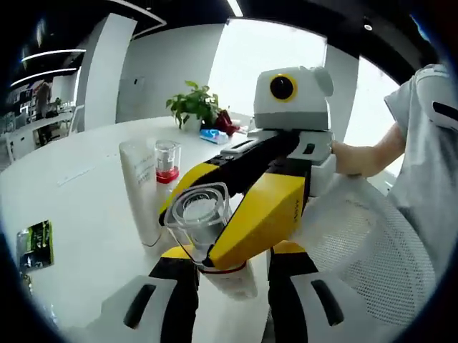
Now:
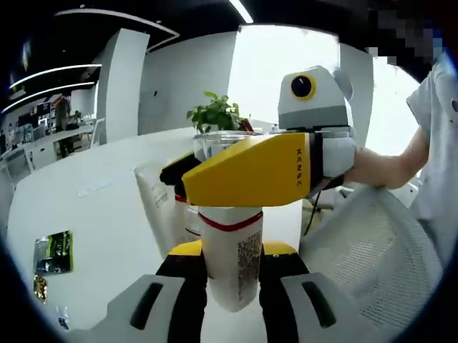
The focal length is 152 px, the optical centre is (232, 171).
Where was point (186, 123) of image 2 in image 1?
[165, 112]
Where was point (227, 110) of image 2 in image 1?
[206, 100]
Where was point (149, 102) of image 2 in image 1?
[128, 90]
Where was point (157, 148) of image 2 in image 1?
[135, 136]
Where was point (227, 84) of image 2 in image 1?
[209, 75]
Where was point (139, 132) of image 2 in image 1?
[117, 120]
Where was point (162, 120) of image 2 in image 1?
[141, 108]
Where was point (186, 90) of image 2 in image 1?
[167, 79]
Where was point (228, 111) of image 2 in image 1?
[208, 101]
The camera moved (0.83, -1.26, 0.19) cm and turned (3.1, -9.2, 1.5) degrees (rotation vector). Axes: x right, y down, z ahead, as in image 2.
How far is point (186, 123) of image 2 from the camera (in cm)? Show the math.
Match in image 1: (165, 112)
Lens distortion: too large to triangulate
Depth by eye ≈ 267.7 cm
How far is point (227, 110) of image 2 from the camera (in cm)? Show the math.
Match in image 1: (206, 100)
Lens distortion: too large to triangulate
Depth by eye ≈ 93.4 cm
